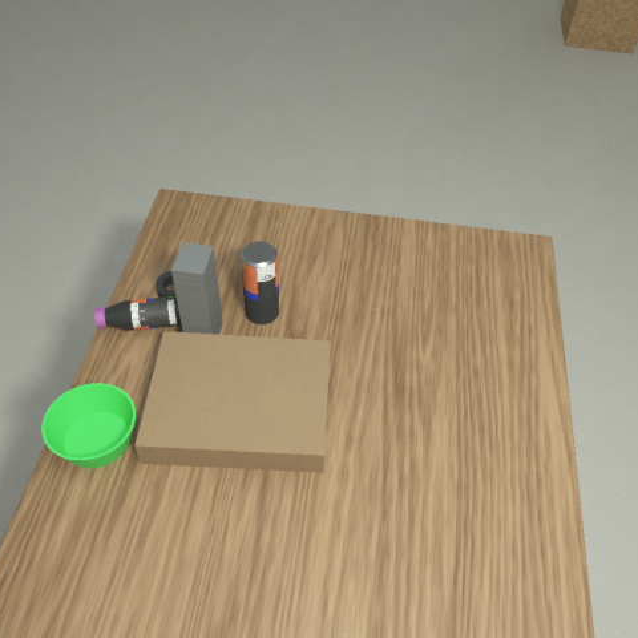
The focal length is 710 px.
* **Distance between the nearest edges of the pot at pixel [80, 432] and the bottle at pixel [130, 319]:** 121 mm
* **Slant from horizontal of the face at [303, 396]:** 0 deg
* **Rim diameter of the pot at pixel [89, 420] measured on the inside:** 108 mm
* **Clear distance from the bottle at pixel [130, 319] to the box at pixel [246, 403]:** 34 mm
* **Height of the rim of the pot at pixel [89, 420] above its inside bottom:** 43 mm
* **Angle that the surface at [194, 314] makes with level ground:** 90 deg
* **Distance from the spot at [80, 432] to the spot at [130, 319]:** 180 mm
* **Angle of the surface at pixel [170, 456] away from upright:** 0 deg
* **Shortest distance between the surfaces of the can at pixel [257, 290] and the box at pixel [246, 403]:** 57 mm
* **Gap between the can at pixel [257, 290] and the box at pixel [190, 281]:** 36 mm
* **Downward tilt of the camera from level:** 50 deg
